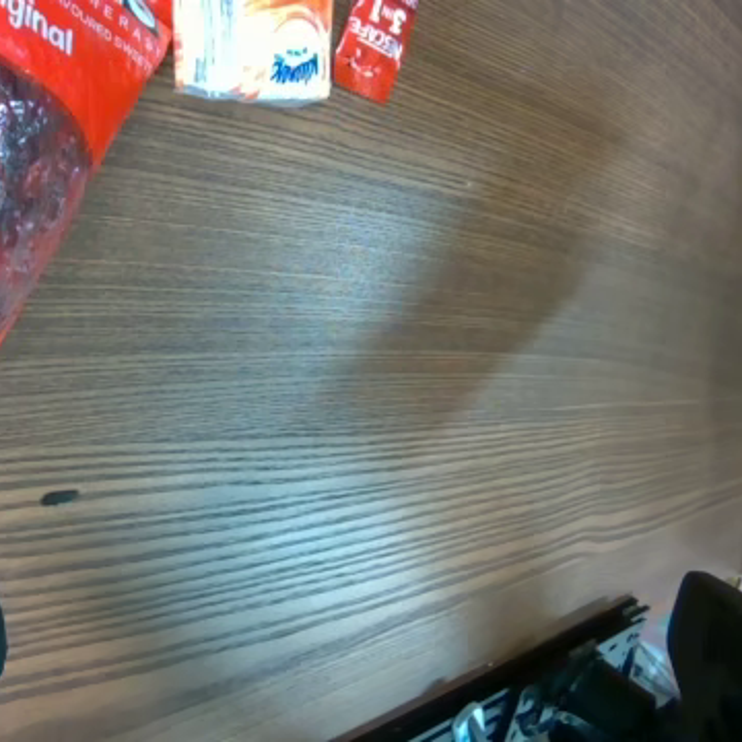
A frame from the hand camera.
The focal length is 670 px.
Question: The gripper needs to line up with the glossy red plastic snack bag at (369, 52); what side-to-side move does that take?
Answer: right 1.3 cm

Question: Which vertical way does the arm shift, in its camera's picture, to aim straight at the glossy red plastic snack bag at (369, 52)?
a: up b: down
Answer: a

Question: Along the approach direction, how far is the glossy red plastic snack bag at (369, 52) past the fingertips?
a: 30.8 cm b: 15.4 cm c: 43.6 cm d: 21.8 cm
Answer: d

